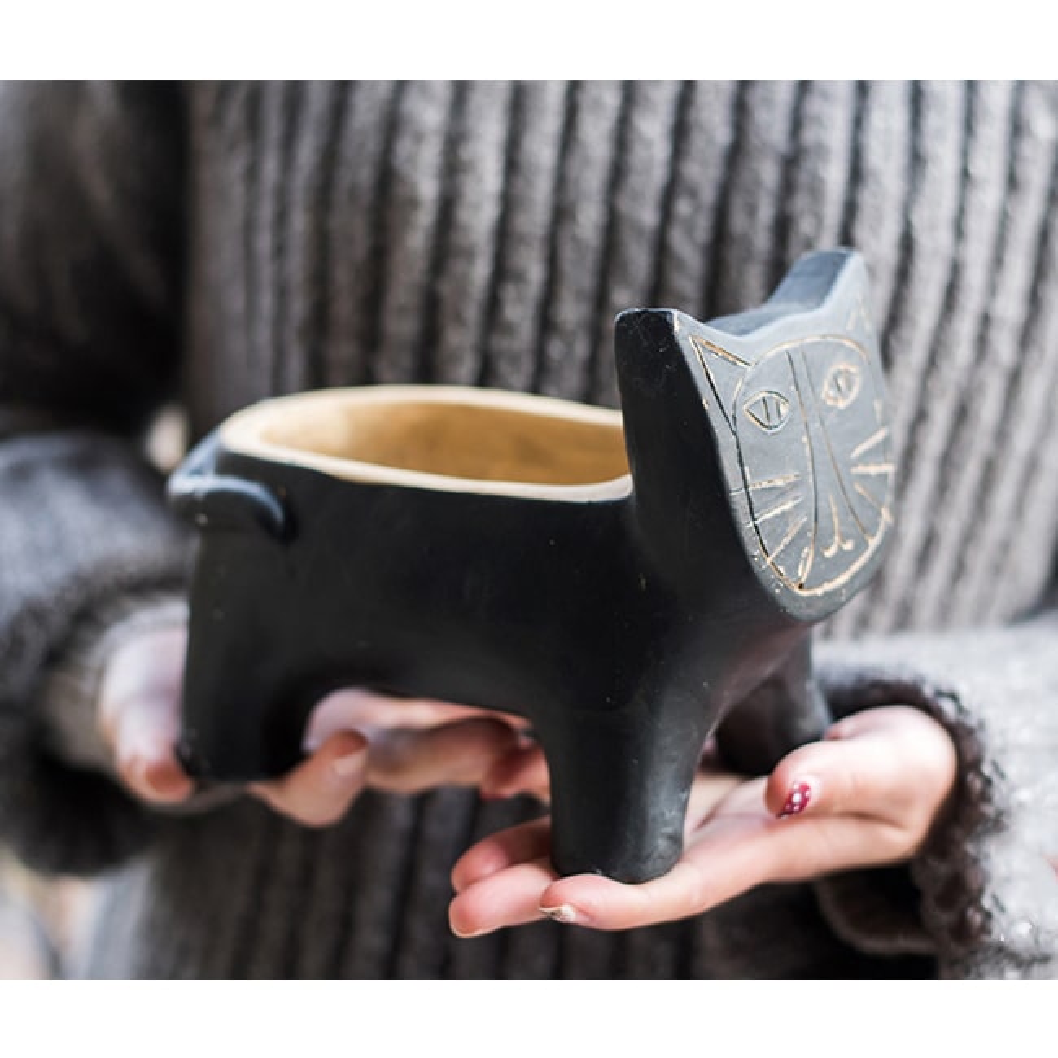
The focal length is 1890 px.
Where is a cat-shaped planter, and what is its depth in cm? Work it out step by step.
Pixel: (555, 559)
Edge pixels: (189, 642), (887, 485)
Apparent span = sqrt((887 - 189)^2 + (642 - 485)^2) = 715 px
Physical span: about 20.0 cm
Depth = focal length * physical span / apparent span = 1890 * 20.0 / 715 = 52.9 cm
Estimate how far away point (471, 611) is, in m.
0.534
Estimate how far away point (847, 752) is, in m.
0.536
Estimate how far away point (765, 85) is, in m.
0.679
